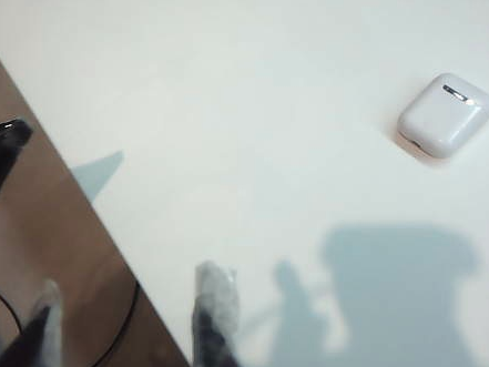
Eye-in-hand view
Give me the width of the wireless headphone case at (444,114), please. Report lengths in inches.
Around 2.2 inches.
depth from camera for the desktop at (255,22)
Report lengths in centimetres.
Around 46.2 centimetres.
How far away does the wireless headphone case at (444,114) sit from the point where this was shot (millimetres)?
Around 339 millimetres.
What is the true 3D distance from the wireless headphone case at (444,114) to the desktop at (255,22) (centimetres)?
Around 18.3 centimetres.
